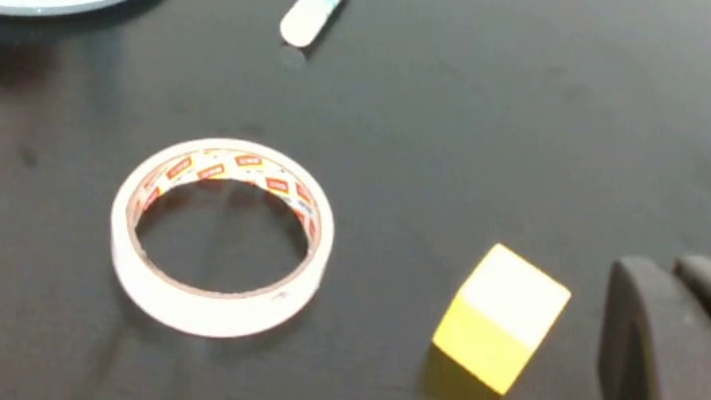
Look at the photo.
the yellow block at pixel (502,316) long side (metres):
0.048
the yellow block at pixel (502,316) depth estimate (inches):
11.9
